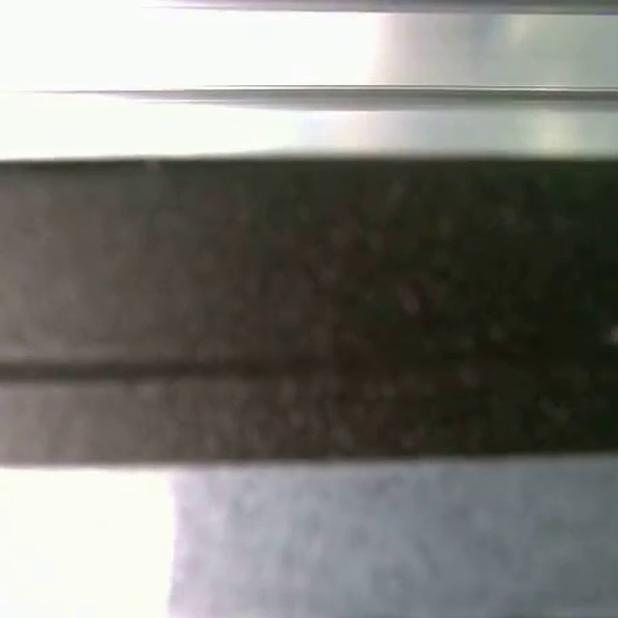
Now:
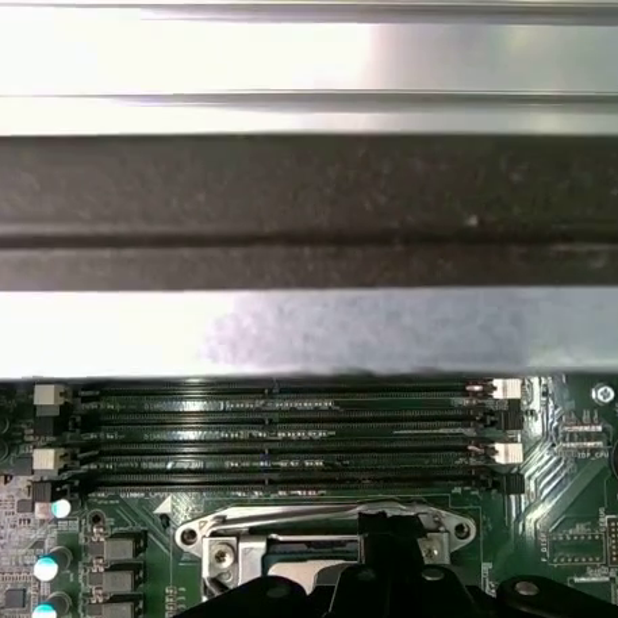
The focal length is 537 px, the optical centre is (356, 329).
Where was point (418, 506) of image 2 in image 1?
hidden
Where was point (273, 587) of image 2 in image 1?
out of view
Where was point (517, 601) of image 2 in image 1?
on the gripper
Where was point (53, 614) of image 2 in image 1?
out of view
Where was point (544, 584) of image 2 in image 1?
out of view
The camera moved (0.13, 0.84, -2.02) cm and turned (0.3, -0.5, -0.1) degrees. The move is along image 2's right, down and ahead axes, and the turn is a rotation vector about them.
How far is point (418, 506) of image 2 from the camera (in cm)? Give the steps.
Same point in image 1: hidden, so can't triangulate
Depth by eye ≈ 18.0 cm
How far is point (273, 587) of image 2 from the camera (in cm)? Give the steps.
Same point in image 1: out of view, so can't triangulate
Depth by eye ≈ 10.7 cm
